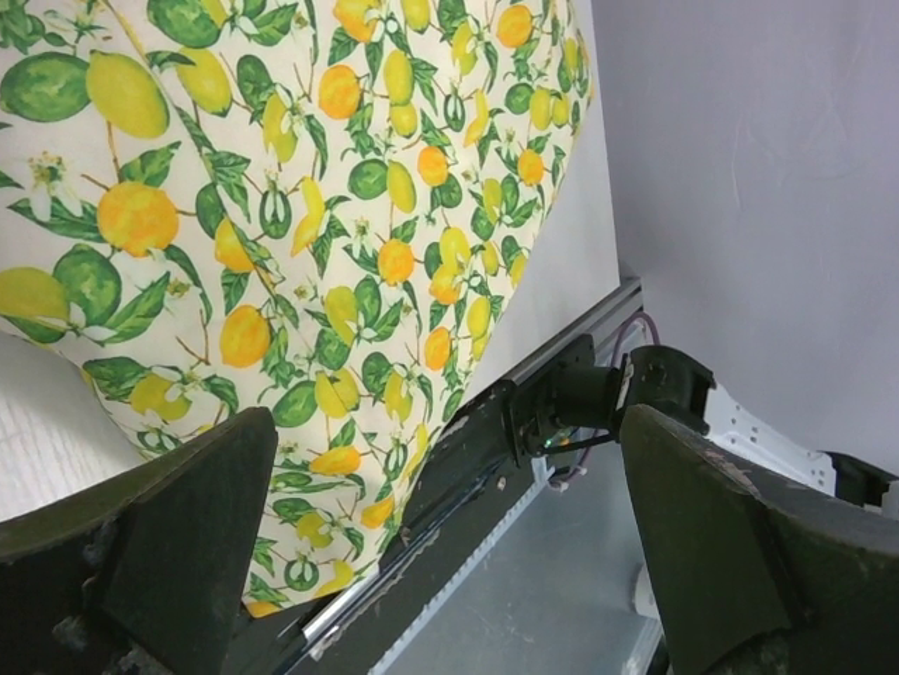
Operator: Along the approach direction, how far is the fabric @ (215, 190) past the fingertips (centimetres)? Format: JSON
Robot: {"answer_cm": 9.0}
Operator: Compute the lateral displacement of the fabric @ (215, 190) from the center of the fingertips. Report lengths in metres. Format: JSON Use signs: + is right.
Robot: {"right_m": -0.079}
